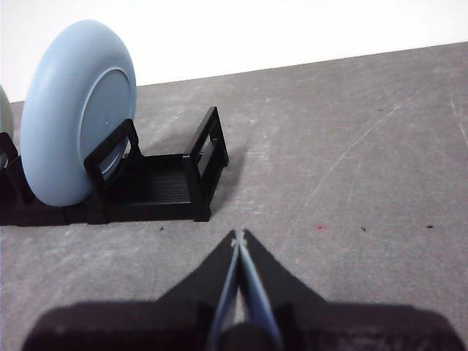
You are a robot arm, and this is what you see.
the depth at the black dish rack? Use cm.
39.5

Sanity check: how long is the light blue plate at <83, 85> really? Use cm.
17.4

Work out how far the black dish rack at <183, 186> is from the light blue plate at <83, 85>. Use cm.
15.4

